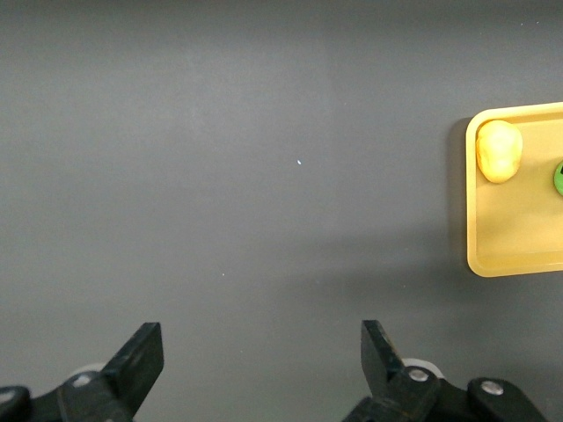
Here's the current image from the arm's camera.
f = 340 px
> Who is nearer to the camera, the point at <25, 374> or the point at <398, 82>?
point at <398, 82>
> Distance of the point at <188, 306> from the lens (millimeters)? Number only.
586
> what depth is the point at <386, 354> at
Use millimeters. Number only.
120
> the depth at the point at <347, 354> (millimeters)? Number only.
599
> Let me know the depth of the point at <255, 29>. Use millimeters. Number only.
515
